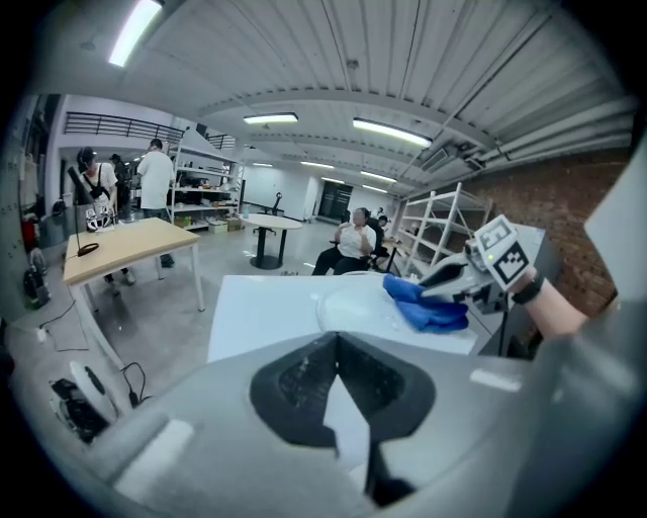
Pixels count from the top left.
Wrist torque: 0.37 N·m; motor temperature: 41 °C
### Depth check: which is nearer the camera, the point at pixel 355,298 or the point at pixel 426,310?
the point at pixel 426,310

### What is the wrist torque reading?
0.37 N·m

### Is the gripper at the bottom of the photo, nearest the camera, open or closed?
The gripper nearest the camera looks open, with a gap between its dark fingers.

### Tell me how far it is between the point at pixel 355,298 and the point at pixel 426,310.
about 13 cm

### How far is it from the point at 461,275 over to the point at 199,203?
about 470 cm

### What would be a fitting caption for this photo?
A hand-held gripper works with a blue cloth on a white table in a large workshop while people sit and stand in the background.

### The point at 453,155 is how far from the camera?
about 179 cm

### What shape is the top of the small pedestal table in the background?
Round

